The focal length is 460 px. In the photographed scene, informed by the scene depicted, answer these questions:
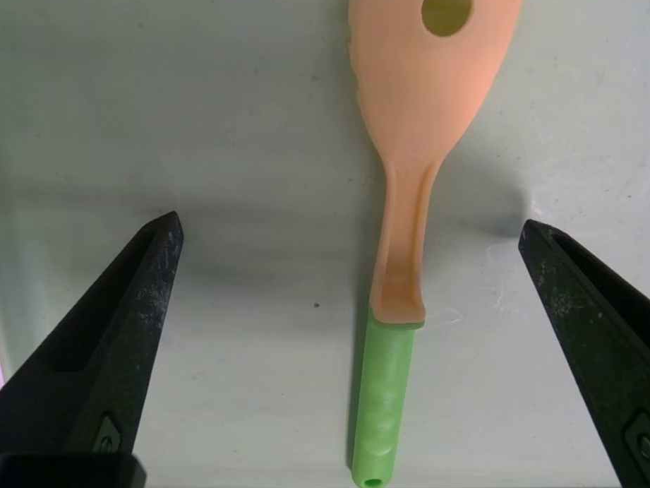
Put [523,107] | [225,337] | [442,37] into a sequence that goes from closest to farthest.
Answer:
[442,37] → [523,107] → [225,337]

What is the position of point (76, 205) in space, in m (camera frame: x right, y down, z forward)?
(-0.067, -0.010, 0.121)

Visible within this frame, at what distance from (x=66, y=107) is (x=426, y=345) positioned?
12.2cm

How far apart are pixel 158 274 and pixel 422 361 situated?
0.289 ft

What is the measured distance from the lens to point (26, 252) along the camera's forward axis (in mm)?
125

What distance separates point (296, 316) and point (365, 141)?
5.5cm

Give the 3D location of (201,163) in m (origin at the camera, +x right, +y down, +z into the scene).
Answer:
(-0.032, -0.021, 0.119)

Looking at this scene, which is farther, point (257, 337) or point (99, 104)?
point (257, 337)

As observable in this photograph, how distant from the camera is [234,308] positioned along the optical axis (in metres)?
0.136

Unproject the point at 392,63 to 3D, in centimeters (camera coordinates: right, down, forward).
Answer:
(1.5, -4.0, 10.1)

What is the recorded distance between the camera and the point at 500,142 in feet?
0.399

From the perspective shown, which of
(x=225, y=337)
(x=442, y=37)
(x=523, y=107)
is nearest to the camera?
(x=442, y=37)

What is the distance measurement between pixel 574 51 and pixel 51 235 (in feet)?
0.477

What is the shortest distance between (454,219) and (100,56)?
0.330ft

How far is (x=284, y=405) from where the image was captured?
0.494ft

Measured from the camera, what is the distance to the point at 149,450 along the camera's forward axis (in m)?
0.155

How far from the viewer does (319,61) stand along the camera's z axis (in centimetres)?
11.1

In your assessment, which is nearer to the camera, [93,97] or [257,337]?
[93,97]

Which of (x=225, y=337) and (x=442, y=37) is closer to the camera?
(x=442, y=37)

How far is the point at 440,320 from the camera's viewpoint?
5.58 inches

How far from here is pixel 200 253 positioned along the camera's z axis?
0.128 meters

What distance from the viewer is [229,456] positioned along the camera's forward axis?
158mm
